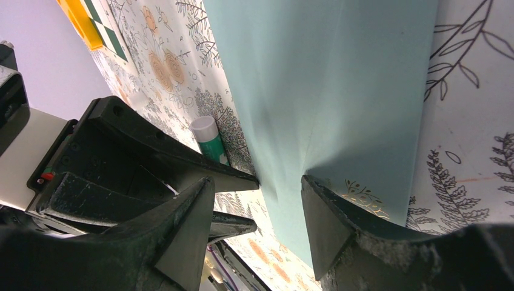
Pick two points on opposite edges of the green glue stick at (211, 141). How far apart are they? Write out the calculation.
Physical size ≈ 1.8 cm
Endpoints: (199, 146), (220, 139)
Size in pixels = sqrt((220 - 199)^2 + (146 - 139)^2) = 22 px
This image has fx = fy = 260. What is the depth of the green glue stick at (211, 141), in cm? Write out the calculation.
Depth = focal length * physical size / size in pixels = 260 * 1.8 / 22 = 21.3 cm
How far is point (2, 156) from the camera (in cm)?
14.1
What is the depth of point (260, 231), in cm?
27.8
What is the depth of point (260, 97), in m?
0.14
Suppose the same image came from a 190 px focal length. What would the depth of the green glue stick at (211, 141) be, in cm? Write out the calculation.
Depth = focal length * physical size / size in pixels = 190 * 1.8 / 22 = 15.5 cm
